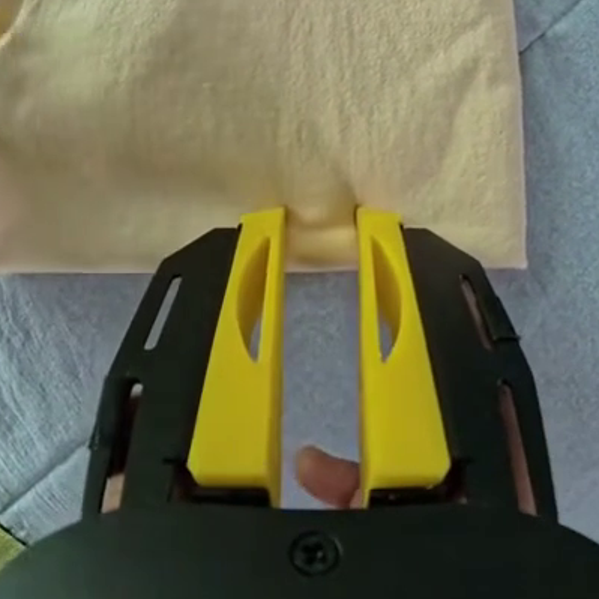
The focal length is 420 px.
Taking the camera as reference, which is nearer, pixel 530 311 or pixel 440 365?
pixel 440 365

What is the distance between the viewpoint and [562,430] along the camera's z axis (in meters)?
0.171

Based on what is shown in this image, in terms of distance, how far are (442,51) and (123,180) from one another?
5.47 inches

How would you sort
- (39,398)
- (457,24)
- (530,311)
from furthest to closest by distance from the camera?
(39,398) > (530,311) > (457,24)

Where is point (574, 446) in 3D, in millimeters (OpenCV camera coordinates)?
(131, 76, 172)

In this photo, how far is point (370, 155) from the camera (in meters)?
0.149

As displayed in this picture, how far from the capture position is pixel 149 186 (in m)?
0.162

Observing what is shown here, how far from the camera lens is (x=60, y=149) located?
6.24 inches

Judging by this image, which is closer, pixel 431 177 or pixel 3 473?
pixel 431 177

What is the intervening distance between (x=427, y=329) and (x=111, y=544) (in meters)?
0.067

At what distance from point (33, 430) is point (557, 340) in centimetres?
28.8

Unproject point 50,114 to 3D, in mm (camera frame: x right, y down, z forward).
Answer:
(-110, -76, 153)

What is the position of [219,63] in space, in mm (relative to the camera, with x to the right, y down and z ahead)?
(-33, -91, 146)

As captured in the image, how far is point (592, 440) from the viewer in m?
0.170

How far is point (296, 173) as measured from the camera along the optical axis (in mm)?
155

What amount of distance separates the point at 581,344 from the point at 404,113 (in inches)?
5.01

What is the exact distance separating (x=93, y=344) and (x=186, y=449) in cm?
15.8

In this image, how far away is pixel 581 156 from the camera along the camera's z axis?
0.468 ft

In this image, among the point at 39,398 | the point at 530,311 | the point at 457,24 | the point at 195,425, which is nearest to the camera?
the point at 195,425

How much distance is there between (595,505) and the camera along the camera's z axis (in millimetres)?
177

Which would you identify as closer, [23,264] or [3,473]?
[23,264]

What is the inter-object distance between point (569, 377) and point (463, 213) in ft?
0.305

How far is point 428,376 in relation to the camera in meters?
0.075
